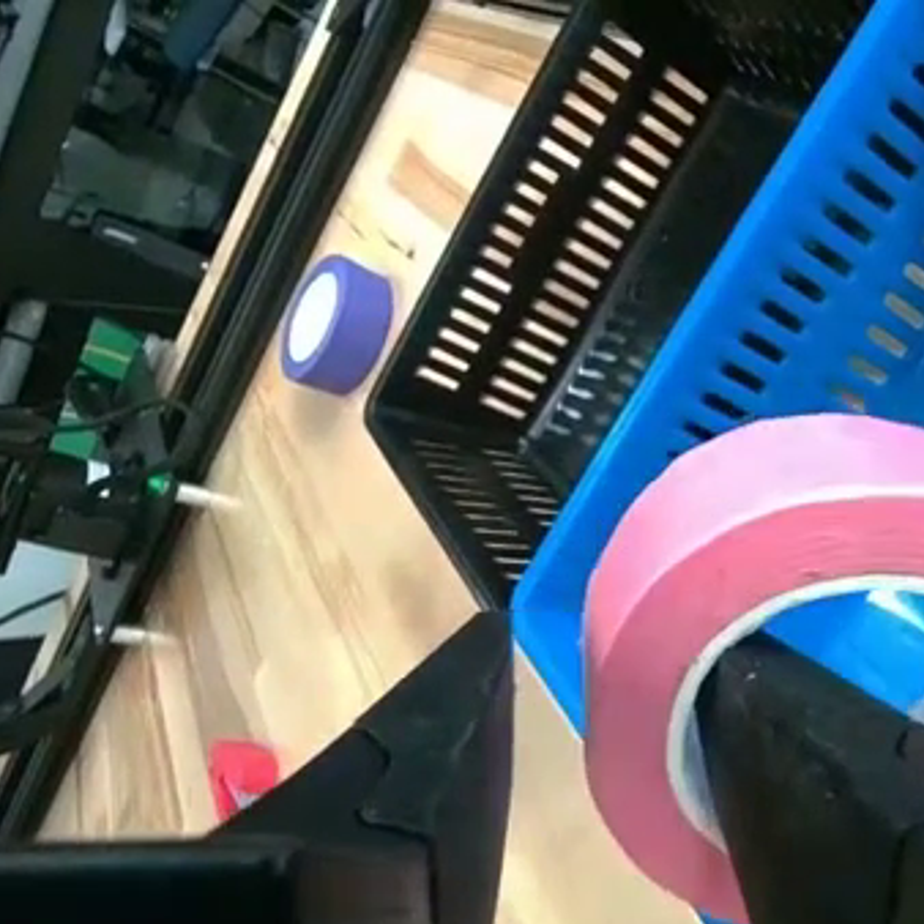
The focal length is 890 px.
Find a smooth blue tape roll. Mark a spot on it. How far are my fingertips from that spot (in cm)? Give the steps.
Where the fingertips would meet: at (615, 648), depth ≈ 10.9 cm
Smooth blue tape roll: at (340, 313), depth ≈ 39.6 cm
Ahead = object depth - fingertip depth = 39.6 - 10.9 = 28.7 cm
Right of the fingertips ≈ -9.5 cm
Down from the fingertips ≈ -10.1 cm
Straight-line distance = √(ahead² + right² + down²) = √(28.7² + (-9.5)² + (-10.1)²) = 31.9 cm
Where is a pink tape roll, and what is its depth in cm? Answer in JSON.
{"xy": [826, 504], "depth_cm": 8.4}
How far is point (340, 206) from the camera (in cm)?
49.3
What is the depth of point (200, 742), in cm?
44.7
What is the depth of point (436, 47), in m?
0.45
